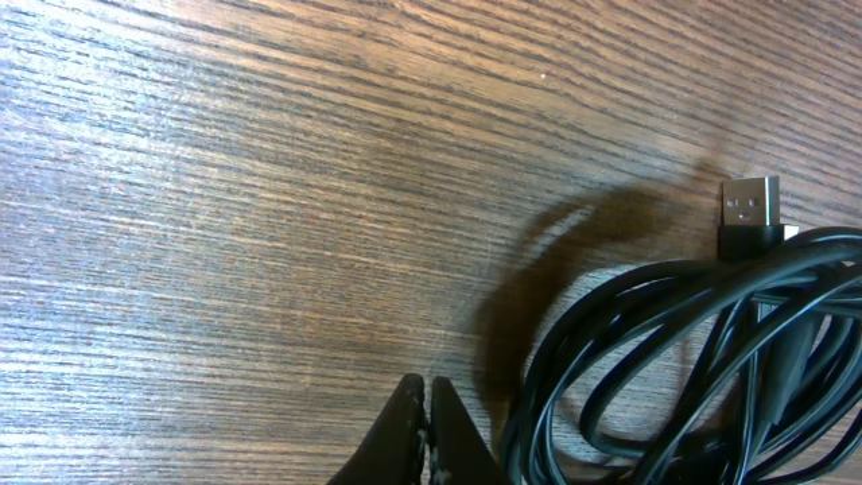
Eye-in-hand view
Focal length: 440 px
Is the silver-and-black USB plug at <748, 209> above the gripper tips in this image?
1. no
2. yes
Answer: 2
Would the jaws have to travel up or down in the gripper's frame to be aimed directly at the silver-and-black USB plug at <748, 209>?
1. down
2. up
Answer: 2
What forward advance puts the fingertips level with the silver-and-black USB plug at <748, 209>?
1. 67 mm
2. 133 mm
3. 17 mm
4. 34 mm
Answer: 4
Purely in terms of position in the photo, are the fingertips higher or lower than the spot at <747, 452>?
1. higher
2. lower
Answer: 1
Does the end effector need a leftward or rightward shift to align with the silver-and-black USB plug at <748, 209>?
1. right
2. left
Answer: 1
